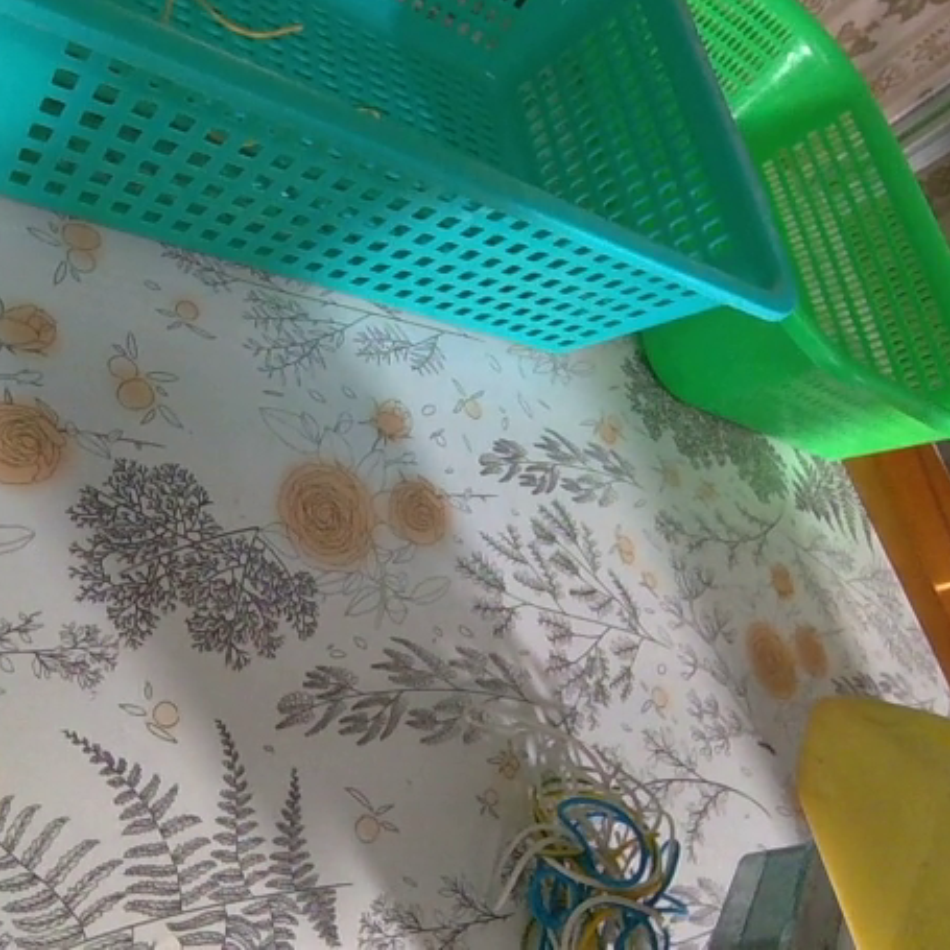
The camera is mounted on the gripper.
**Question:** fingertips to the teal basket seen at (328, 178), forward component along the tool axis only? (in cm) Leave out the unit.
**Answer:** 19.2

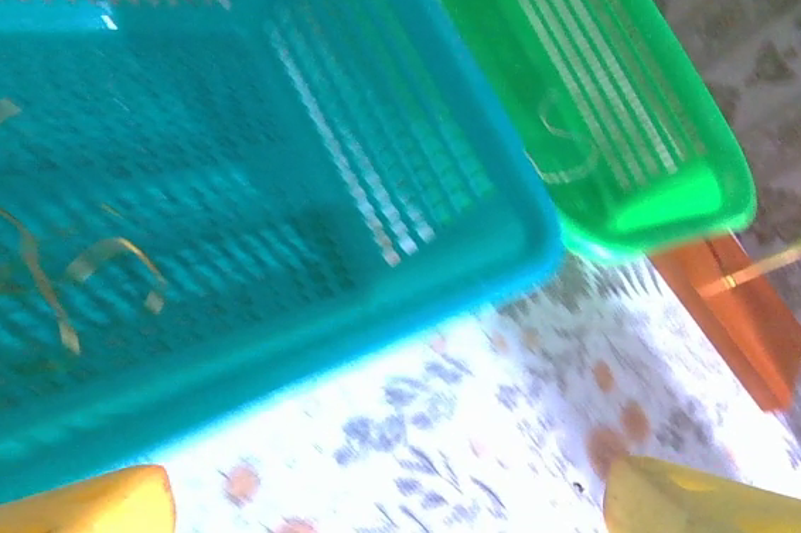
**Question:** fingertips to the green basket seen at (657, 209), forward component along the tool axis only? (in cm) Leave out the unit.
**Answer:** 36.0

